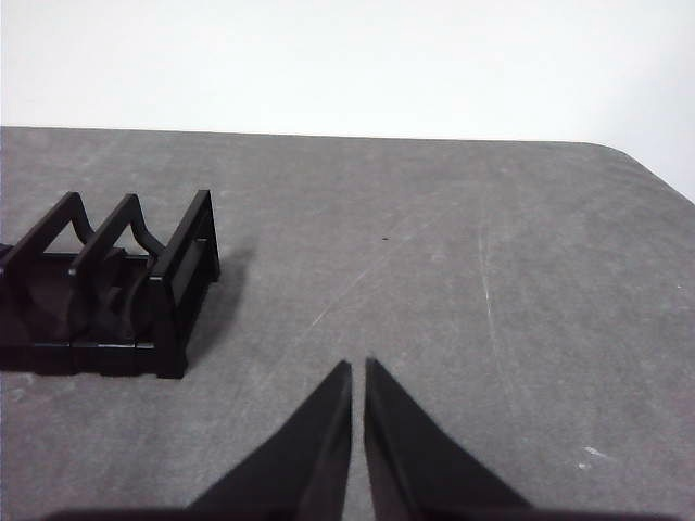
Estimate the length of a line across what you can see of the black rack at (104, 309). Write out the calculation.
Real span ≈ 10.5 cm
Opposite edges: (109, 215), (109, 375)
Span in pixels = 375 - 215 = 160 px
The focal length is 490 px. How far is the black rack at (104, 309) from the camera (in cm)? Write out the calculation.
Distance from the camera = focal length * real span / span in pixels = 490 * 10.5 / 160 = 32.2 cm
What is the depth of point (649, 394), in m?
0.326
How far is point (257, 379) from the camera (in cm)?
31.8
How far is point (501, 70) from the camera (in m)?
0.683
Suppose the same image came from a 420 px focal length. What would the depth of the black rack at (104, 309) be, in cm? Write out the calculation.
Distance from the camera = focal length * real span / span in pixels = 420 * 10.5 / 160 = 27.6 cm
